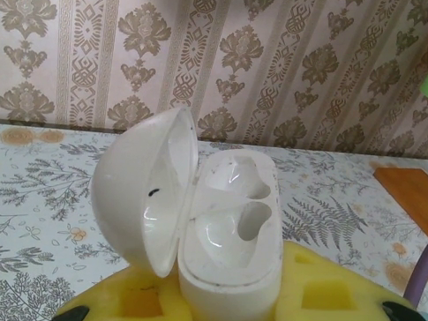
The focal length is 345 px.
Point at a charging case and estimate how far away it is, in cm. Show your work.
Location: (226, 235)
Opposite edges: (122, 134), (279, 290)
Size in the image = sqrt((279 - 122)^2 + (290 - 134)^2) = 221 px
Physical size: about 4.3 cm
Distance = focal length * physical size / size in the image = 345 * 4.3 / 221 = 6.7 cm
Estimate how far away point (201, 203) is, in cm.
7.6
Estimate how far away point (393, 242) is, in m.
0.498
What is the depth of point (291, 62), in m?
0.548
